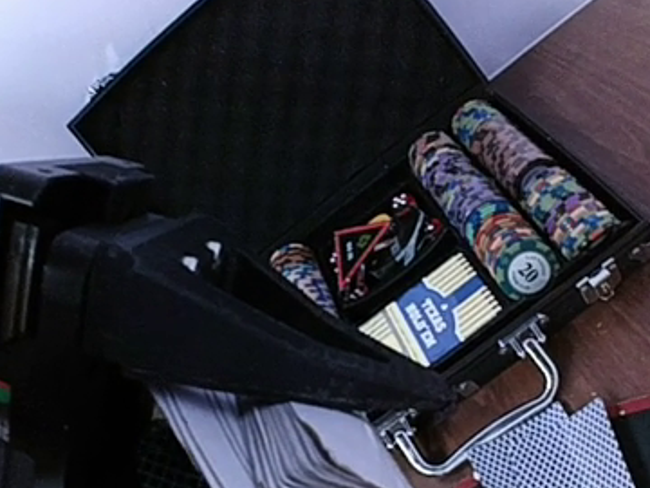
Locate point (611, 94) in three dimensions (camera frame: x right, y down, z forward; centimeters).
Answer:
(22.2, -12.1, 43.8)

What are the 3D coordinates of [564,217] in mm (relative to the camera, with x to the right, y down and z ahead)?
(141, -17, 345)

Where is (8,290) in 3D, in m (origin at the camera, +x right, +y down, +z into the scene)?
(-0.062, 0.008, 0.109)

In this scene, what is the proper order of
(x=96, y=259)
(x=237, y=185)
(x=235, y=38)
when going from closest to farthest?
(x=96, y=259), (x=235, y=38), (x=237, y=185)

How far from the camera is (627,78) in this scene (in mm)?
437

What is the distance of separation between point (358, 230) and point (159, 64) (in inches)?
8.54

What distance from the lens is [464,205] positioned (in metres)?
0.402

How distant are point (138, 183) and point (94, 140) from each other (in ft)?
1.336

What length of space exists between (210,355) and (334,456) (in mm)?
30

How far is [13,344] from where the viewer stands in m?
0.108

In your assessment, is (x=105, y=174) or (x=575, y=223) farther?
(x=575, y=223)

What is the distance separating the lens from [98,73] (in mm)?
507

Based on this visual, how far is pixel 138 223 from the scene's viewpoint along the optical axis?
133 mm

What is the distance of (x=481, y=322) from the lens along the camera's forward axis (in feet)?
1.187

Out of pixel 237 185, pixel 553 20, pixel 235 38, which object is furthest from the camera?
pixel 553 20

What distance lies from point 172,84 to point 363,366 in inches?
16.68

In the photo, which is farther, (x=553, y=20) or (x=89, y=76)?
(x=553, y=20)

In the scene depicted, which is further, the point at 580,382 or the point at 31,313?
the point at 580,382

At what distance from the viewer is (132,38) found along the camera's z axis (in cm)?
50.0

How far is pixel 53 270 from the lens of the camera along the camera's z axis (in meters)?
0.104

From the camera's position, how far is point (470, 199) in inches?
15.77

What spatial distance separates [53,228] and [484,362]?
0.286m

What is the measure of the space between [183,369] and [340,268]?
354 millimetres
